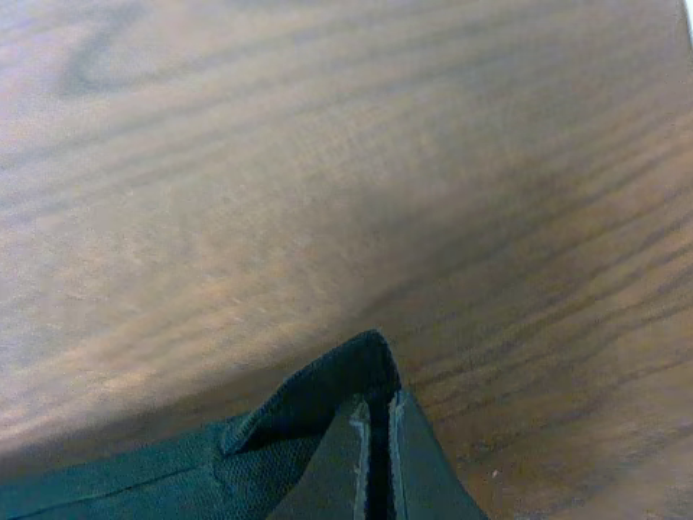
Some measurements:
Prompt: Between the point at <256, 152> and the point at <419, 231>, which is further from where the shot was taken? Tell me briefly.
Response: Looks like the point at <256, 152>.

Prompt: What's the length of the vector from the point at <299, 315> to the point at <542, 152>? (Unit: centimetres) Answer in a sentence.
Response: I'd say 9.4 centimetres.

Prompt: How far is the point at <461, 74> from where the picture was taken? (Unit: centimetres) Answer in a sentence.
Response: It's roughly 16.2 centimetres from the lens.

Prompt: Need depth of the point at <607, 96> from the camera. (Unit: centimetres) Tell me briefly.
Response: Around 14.5 centimetres.

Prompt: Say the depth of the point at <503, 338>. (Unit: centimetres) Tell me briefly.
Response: 13.2 centimetres or so.

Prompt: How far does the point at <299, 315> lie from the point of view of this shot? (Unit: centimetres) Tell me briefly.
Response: Estimated at 15.2 centimetres.

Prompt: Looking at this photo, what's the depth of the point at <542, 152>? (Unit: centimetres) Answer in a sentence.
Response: Its depth is about 14.6 centimetres.

